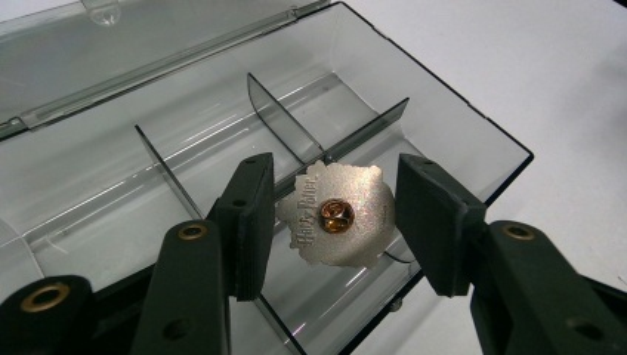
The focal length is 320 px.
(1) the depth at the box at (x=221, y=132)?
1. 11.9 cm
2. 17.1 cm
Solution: 2
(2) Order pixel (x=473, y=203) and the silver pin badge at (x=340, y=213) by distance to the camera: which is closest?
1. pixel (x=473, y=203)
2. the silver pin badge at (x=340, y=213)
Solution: 1
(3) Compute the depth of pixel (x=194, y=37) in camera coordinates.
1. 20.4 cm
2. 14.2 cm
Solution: 1
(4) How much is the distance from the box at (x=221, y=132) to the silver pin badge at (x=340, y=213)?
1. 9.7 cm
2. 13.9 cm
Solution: 1
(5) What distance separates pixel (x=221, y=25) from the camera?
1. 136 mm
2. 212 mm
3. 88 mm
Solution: 2
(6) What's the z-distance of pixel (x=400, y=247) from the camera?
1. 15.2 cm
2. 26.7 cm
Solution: 1
